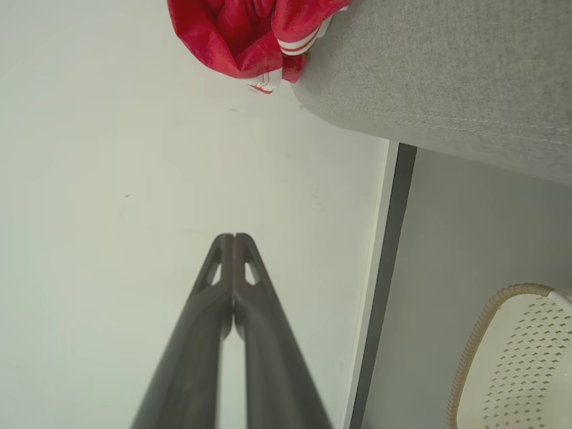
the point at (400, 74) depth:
0.218 m
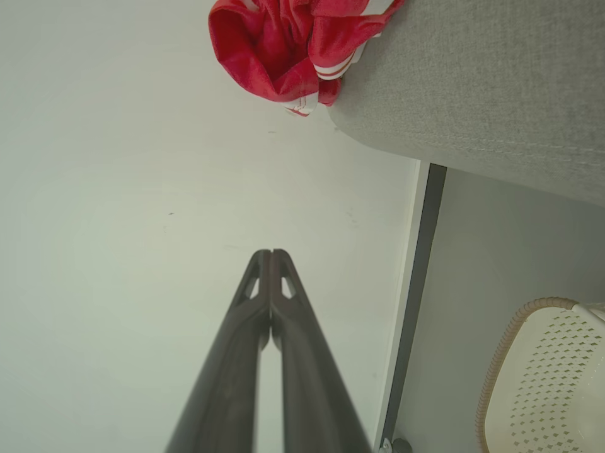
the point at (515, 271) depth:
0.541 m
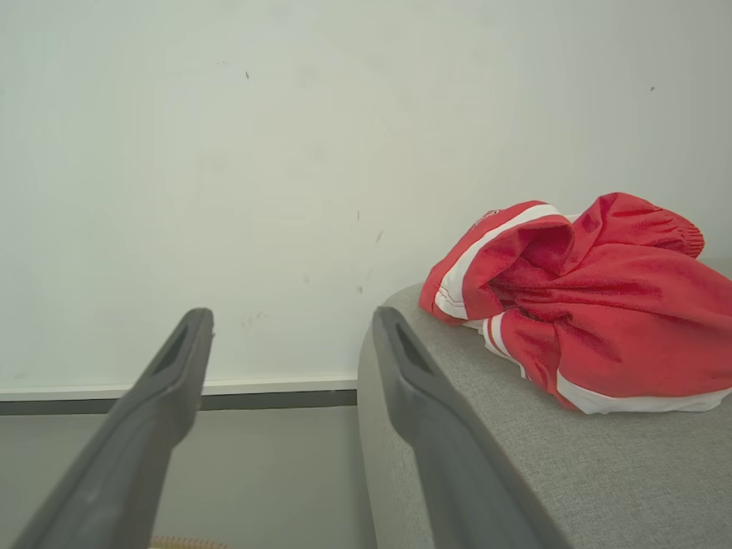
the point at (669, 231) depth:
0.335 m
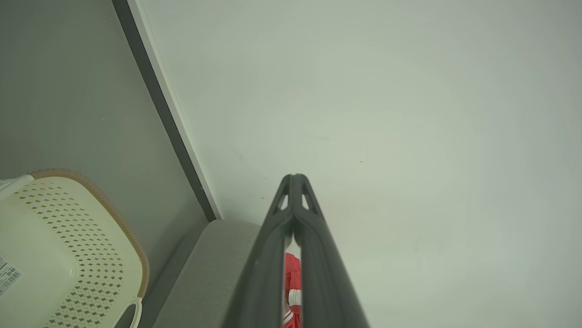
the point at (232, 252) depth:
0.663 m
